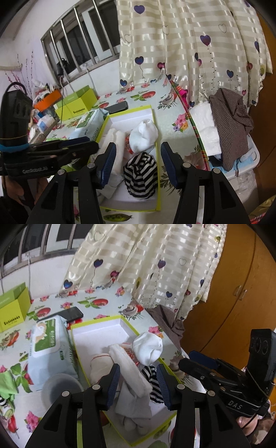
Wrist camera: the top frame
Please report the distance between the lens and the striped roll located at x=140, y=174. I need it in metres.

0.159m.

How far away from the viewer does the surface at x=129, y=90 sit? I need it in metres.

0.608m.

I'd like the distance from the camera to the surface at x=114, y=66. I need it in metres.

0.555m.

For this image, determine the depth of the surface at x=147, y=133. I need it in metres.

0.177m.

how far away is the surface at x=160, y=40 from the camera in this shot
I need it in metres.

0.395m.

